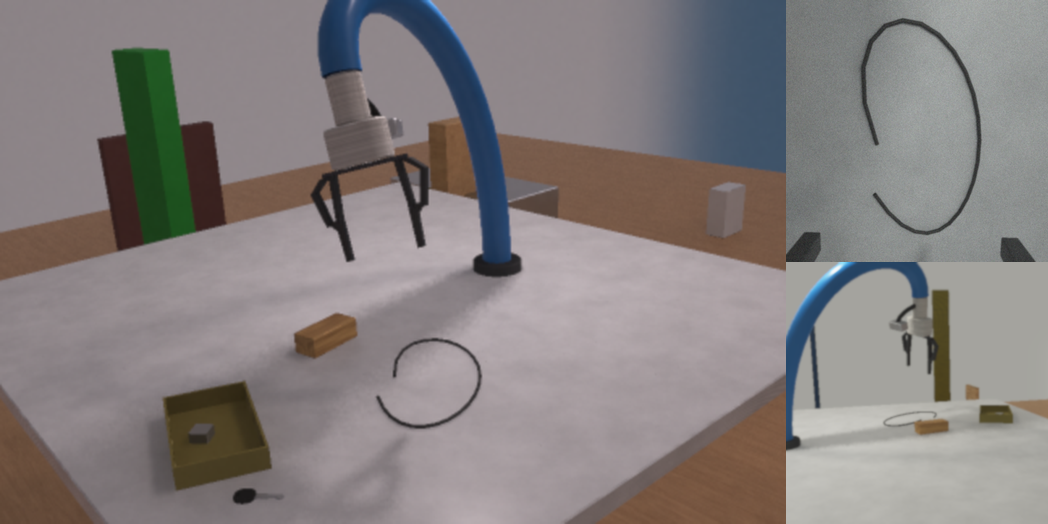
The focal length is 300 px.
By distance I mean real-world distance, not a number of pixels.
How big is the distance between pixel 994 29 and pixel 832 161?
0.721ft

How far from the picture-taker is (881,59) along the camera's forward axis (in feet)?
0.98

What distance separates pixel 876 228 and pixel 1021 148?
0.20m

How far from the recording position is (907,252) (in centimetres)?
37.7

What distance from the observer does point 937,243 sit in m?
0.38

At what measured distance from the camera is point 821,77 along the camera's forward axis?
0.947 ft

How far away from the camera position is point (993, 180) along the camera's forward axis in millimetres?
376

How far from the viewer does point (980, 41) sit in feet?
1.04

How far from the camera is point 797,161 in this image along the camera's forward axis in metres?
0.31

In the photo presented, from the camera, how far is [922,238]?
0.38 metres

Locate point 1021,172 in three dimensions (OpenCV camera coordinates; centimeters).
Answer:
(13.0, 5.1, 38.2)

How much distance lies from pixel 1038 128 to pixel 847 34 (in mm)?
244

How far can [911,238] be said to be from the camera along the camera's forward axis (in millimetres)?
372

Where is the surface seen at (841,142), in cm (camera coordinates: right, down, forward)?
(-7.9, 1.2, 31.3)

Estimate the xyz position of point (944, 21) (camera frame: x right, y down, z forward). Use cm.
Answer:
(2.7, -11.0, 30.2)
